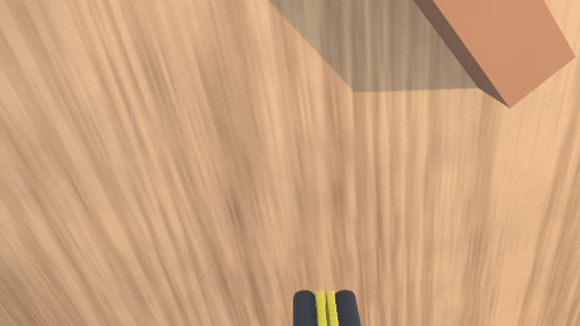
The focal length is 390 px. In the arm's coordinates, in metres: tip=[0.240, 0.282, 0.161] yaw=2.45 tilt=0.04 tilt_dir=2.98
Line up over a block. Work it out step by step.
Block: pixel (479, 1)
Spot straight below the gripper: (302, 170)
Gap right in the picture: about 0.055 m
Gap up in the picture: about 0.077 m
Picture right, in the arm's axes = (cos(yaw), sin(yaw)) = (cos(2.45), sin(2.45)) = (-0.770, 0.638)
Picture up, in the arm's axes = (-sin(yaw), cos(yaw)) = (-0.638, -0.770)
Move = gap right * picture right + gap up * picture up = 0.055 * (-0.770, 0.638) + 0.077 * (-0.638, -0.770) = (-0.091, -0.024) m
Target = tip + move = (0.240, 0.282) + (-0.091, -0.024) = (0.149, 0.258) m
Distance to move = sqrt((-0.091)^2 + (-0.024)^2) = 0.094 m
Already lined up (within 0.02 m)? 0.094 >= 0.02, so no
